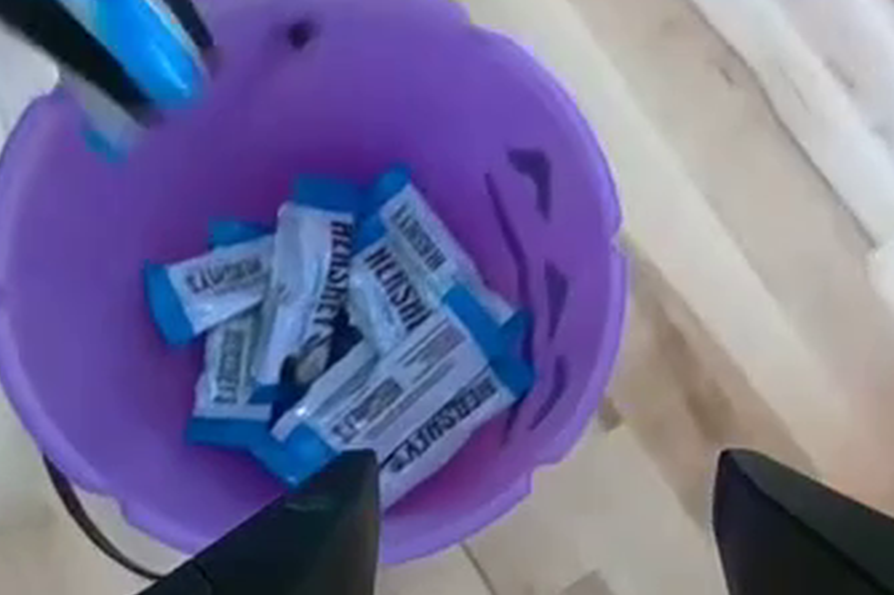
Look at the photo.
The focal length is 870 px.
Query: Along the approach vector, what's the offset from the TCP to the purple bucket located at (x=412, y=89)?
Result: 214 mm along the approach axis.
Query: The purple bucket — how much sideways and how much up or down to line up?
Result: 37 mm left and 34 mm up to line up with the purple bucket.
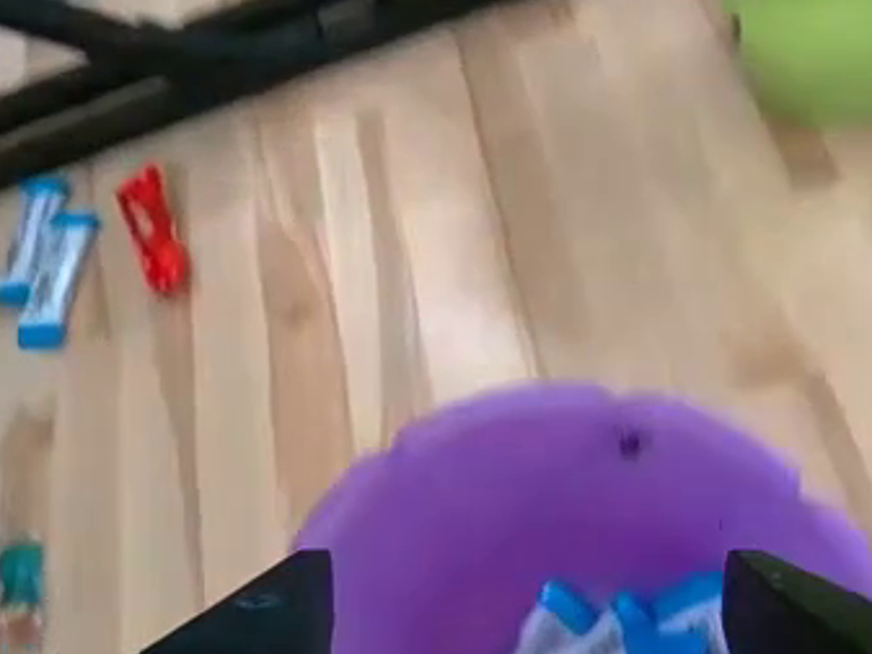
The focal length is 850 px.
Query: Along the approach vector, what's the offset from the TCP to the purple bucket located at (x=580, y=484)?
Result: 175 mm along the approach axis.
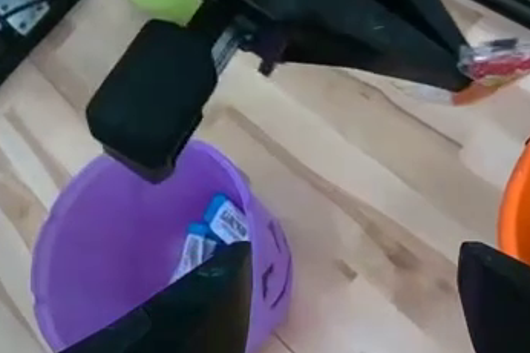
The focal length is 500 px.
Query: Along the approach vector, what's the offset from the TCP to the purple bucket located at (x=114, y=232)?
Result: 287 mm along the approach axis.
